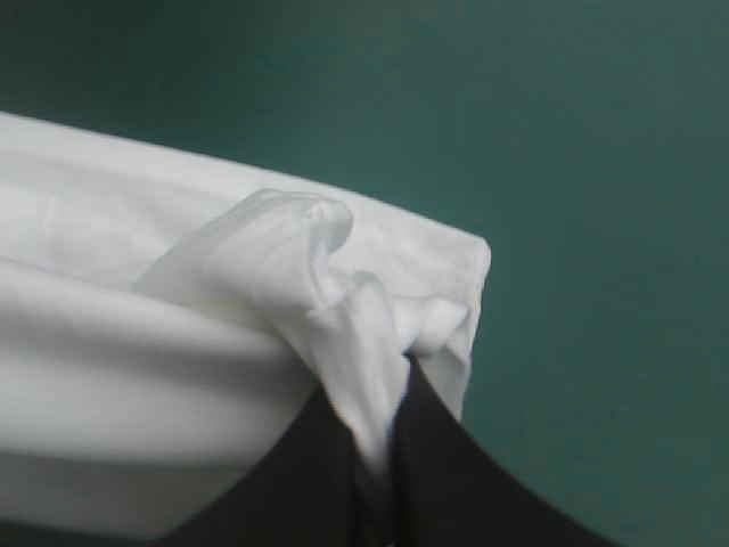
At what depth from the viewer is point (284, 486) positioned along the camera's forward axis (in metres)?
0.072

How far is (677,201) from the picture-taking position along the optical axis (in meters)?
0.317

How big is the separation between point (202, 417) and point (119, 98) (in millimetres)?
219

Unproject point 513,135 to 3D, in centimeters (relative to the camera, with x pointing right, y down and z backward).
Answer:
(8.4, -6.3, -31.8)

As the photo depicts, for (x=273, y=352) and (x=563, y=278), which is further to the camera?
(x=563, y=278)

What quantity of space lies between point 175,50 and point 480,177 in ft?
0.591

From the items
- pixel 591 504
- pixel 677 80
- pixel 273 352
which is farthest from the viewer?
pixel 677 80

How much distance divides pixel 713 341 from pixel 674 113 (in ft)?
0.450

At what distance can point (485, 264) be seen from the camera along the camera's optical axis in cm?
28.4

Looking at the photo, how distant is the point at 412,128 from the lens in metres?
0.311

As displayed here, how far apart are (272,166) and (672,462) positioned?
0.785ft

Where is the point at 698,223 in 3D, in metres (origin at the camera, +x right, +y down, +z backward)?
(0.185, -0.013, -0.313)

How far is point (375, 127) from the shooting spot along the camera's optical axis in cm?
30.8

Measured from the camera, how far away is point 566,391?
0.882 feet

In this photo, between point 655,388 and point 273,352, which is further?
point 655,388

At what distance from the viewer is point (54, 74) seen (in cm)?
29.6

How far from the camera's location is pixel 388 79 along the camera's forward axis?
1.052ft
